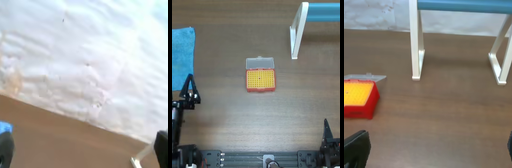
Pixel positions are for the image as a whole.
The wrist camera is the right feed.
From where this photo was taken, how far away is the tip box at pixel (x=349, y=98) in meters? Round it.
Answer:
Approximately 0.37 m.
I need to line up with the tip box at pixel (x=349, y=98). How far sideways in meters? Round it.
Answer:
Looks like 0.23 m to the left.
